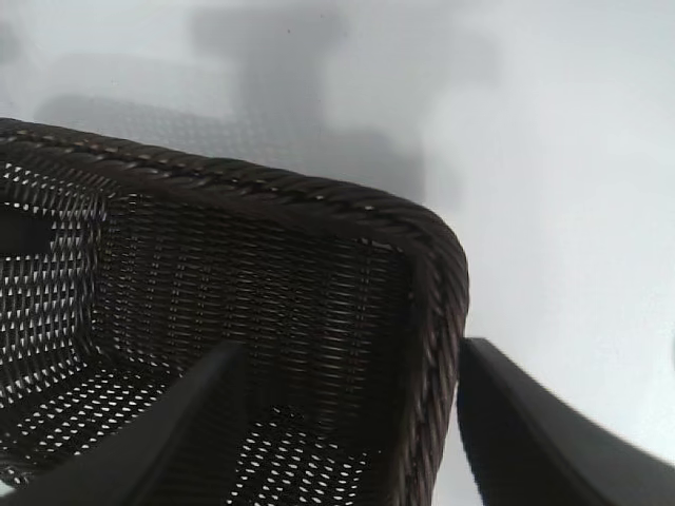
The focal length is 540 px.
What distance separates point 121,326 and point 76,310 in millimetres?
30

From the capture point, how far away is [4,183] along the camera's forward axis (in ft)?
0.976

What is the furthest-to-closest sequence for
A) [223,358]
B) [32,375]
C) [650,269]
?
[32,375] > [650,269] > [223,358]

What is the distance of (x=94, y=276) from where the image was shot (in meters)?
0.351

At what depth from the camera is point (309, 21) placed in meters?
0.316

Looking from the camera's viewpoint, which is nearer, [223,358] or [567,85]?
[223,358]

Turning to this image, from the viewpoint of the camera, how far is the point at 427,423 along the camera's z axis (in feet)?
0.677

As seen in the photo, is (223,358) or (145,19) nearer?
(223,358)

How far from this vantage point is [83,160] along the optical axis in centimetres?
24.8

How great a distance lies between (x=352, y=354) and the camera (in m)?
0.301

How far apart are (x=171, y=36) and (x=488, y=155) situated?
8.24 inches

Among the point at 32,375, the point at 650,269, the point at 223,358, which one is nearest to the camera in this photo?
the point at 223,358

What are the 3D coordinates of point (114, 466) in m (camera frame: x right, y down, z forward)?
(-0.030, 0.030, 0.073)

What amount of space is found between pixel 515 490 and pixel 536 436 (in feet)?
0.033

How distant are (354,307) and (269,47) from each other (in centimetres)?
16.1

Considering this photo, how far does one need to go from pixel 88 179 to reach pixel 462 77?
0.733 feet

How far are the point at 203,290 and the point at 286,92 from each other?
12.9cm

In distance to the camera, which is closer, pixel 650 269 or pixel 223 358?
pixel 223 358

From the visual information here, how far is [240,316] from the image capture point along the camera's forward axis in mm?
322

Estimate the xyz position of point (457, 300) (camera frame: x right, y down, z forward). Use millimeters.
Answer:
(43, 22, 201)

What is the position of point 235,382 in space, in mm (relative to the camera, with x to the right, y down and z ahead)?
(-23, 31, 119)

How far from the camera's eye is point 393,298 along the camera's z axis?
0.294m

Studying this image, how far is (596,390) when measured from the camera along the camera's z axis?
0.270 m
